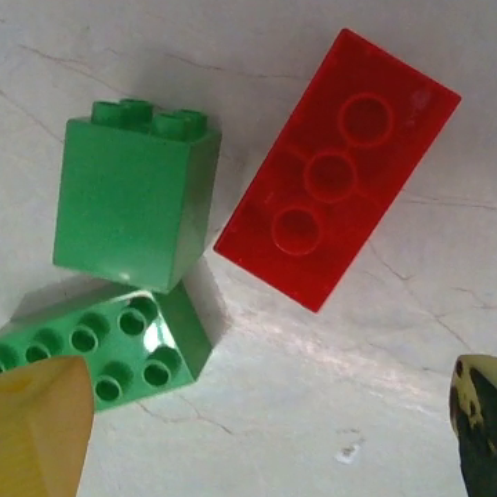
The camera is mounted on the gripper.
Could the gripper sweep through the whole right half of the photo and hit the red studded plastic brick at column 370, row 115?
yes

Swiping on a touchscreen showing this image from the small green brick at column 137, row 164 straight over to the red studded plastic brick at column 370, row 115, would the swipe go right or left?
right

